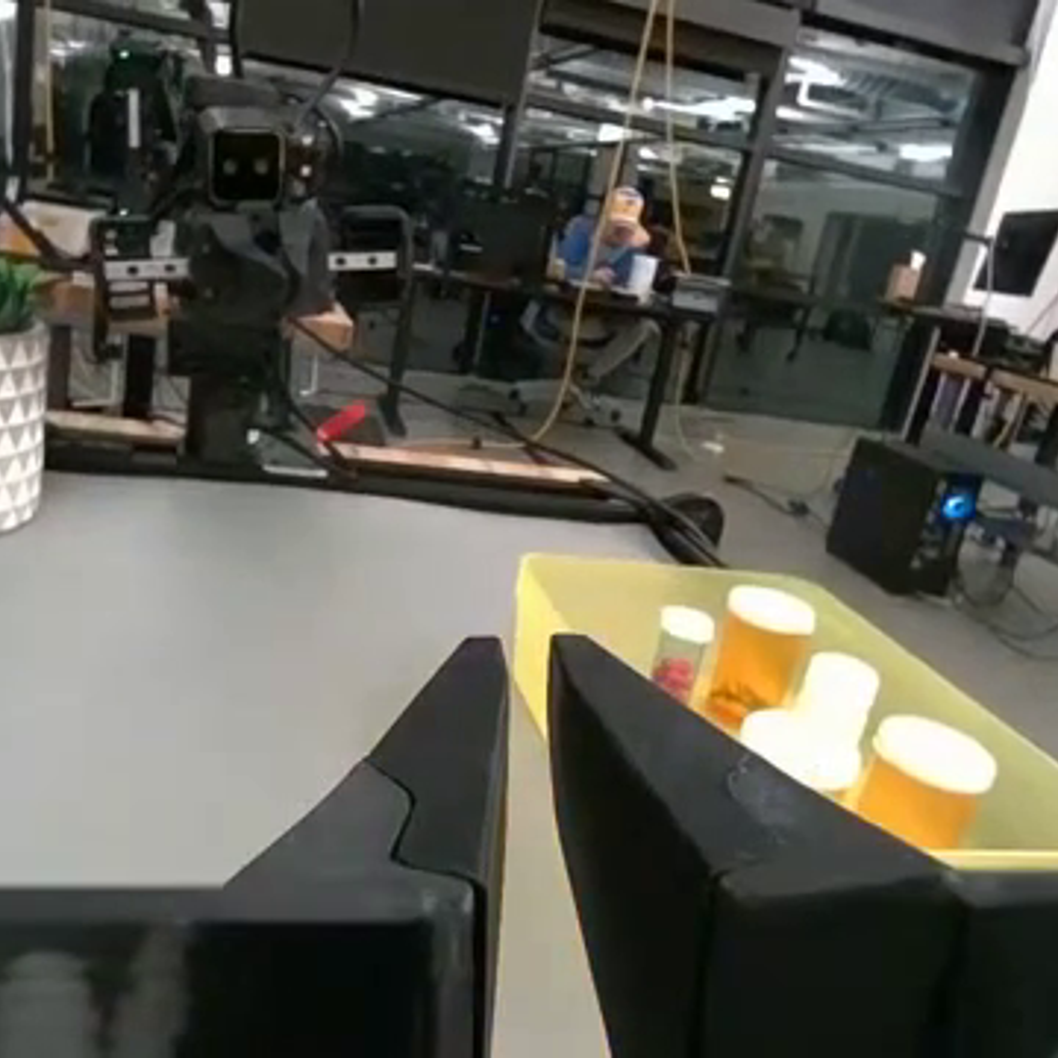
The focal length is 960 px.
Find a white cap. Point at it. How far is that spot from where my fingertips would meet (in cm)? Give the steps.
Where the fingertips would meet: pixel (543, 686), depth ≈ 10.9 cm
White cap: pixel (774, 612), depth ≈ 50.4 cm
Ahead = object depth - fingertip depth = 50.4 - 10.9 = 39.5 cm
Right of the fingertips ≈ 16.1 cm
Down from the fingertips ≈ 2.9 cm
Distance = √(ahead² + right² + down²) = √(39.5² + 16.1² + 2.9²) = 42.8 cm
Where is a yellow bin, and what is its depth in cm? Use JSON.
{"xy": [1050, 824], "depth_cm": 38.2}
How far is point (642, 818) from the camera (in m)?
0.076
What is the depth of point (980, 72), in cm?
508.0
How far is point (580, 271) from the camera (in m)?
4.448
